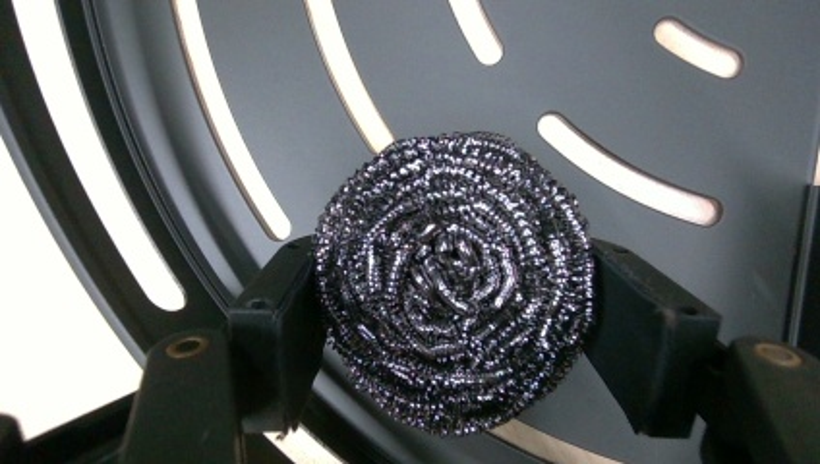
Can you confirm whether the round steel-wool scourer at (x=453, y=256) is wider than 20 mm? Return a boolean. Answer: true
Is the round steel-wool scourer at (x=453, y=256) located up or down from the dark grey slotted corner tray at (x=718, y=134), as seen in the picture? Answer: down
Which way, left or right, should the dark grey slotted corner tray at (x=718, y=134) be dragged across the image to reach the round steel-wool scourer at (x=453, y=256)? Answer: left
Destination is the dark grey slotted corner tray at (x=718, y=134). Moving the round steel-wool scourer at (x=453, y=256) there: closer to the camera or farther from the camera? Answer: farther
